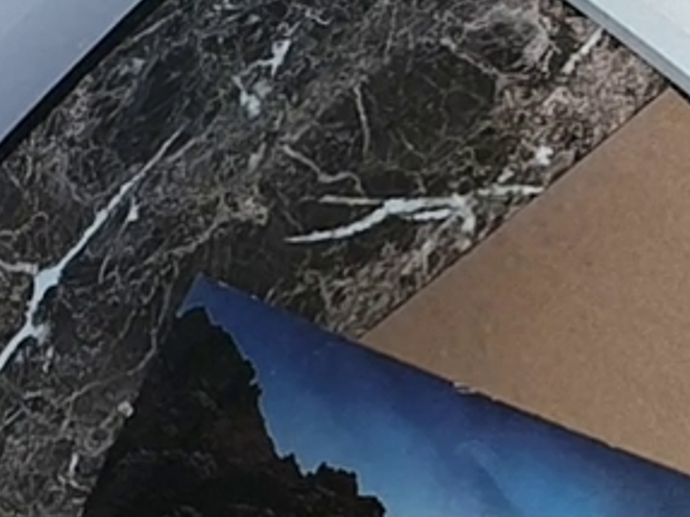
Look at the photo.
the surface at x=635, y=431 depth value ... 28 cm
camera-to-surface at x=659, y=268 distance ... 30 cm
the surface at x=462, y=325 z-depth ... 32 cm
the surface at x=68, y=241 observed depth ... 40 cm
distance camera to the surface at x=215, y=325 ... 35 cm
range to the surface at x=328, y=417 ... 32 cm
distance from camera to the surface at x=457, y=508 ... 29 cm
